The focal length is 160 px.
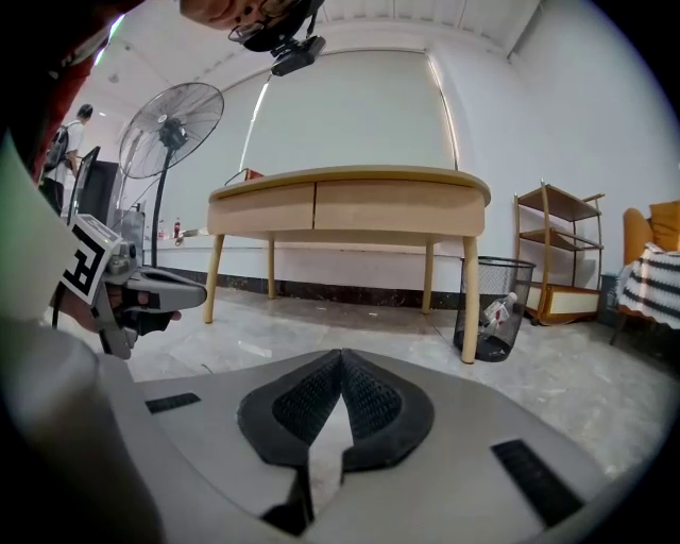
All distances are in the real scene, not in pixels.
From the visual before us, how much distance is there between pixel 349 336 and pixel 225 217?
54.3 centimetres

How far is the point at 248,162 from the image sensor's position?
1.149 metres

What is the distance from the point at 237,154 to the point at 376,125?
1281 millimetres

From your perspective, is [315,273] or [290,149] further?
[290,149]

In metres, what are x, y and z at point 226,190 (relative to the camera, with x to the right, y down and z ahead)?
(-0.352, -0.236, 0.386)

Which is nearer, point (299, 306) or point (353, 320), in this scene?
point (353, 320)

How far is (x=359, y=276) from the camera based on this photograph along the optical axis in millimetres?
840

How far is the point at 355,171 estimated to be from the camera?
310 millimetres

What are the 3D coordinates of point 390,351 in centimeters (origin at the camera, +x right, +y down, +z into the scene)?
(12.6, 22.6, 41.2)

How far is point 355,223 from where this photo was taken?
0.348 meters

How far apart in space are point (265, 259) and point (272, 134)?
3.777 ft

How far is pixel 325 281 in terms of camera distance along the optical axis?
87.3 cm

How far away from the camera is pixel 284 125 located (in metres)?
1.072

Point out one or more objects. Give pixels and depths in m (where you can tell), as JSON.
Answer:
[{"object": "shelf", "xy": [557, 249]}, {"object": "standing fan", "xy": [171, 128]}, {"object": "drawer fronts", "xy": [352, 207], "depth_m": 0.345}]

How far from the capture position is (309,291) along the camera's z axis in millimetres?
893

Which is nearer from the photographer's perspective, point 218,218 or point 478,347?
point 478,347

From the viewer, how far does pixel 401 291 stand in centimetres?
80.9

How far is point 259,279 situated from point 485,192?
1.130m
